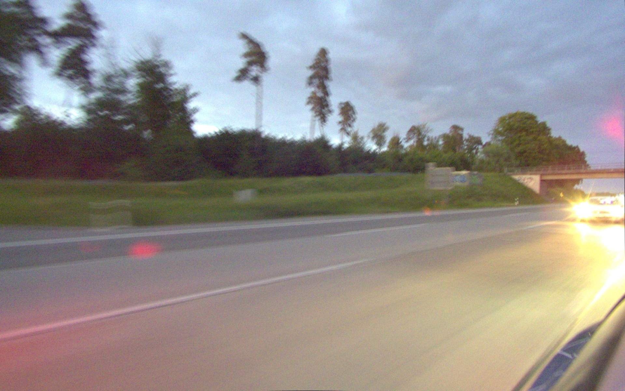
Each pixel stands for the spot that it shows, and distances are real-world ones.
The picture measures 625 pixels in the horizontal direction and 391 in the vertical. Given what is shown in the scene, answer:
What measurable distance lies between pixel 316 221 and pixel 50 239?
36.8ft

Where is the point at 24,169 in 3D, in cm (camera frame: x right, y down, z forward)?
(-3507, -268, 3989)

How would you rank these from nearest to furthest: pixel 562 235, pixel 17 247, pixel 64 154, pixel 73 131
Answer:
pixel 17 247
pixel 562 235
pixel 73 131
pixel 64 154

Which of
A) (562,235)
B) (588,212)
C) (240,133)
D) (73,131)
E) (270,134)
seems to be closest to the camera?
(562,235)

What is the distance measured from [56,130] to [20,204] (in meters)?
37.2

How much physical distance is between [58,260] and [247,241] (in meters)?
4.67

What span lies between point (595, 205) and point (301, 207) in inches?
702

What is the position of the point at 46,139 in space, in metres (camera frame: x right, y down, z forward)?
(-37.07, -7.05, 45.77)

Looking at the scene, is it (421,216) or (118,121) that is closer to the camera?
(421,216)

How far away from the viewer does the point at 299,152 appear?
59.1 meters

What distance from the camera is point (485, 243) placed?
9733 mm

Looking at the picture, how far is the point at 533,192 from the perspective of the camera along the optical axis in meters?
64.9

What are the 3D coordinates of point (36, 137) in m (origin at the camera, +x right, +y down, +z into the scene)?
(-39.09, -7.47, 46.41)

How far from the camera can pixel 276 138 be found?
7778 cm

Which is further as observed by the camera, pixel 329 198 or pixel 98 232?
pixel 329 198

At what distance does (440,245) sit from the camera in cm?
939

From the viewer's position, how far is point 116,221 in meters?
15.8

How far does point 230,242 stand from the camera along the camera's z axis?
9954mm

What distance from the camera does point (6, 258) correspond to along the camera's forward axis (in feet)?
24.4

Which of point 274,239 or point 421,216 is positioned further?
point 421,216

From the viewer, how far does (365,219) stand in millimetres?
18662

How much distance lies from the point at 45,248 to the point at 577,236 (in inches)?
669

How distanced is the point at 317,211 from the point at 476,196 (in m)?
31.2
